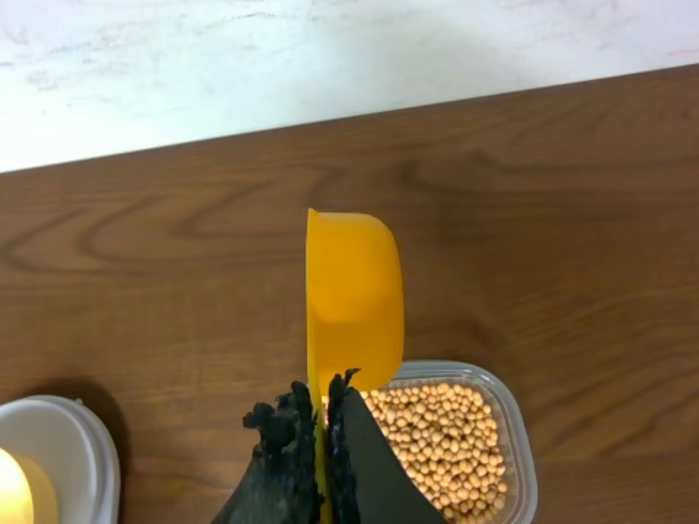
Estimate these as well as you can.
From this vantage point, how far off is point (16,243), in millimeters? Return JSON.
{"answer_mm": 465}
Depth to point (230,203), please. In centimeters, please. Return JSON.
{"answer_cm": 47.6}
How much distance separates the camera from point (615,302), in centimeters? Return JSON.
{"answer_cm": 42.9}
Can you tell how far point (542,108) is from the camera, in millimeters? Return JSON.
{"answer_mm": 512}
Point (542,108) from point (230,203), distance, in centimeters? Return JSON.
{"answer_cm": 34.0}
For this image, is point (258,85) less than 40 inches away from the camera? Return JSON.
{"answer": true}
